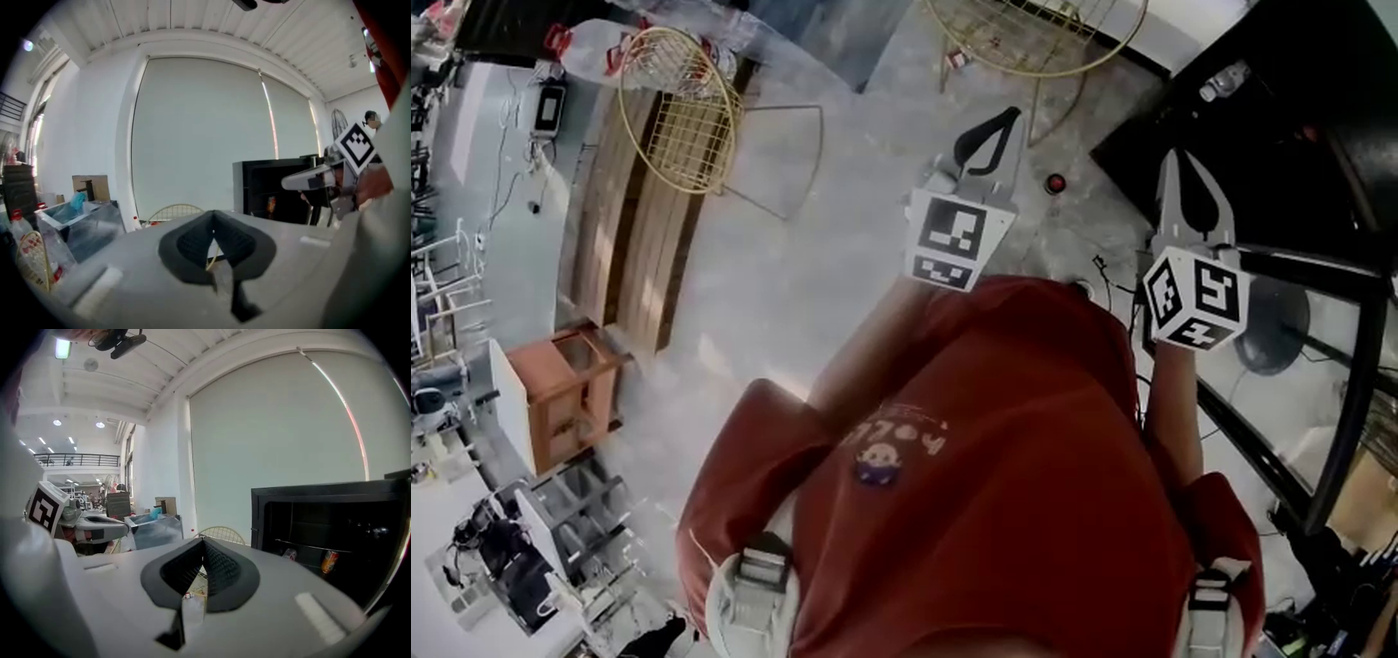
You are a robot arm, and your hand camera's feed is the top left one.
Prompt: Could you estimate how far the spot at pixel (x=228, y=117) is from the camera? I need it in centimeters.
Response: Approx. 95.4cm

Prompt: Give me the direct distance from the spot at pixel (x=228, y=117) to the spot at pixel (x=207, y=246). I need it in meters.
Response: Approx. 1.062m

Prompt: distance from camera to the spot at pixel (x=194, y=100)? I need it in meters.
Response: Approx. 0.889m

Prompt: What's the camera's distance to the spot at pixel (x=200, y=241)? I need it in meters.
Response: Approx. 0.077m

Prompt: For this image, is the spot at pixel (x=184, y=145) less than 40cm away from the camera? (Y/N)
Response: N

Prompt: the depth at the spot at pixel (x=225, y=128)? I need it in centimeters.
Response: Approx. 94.8cm

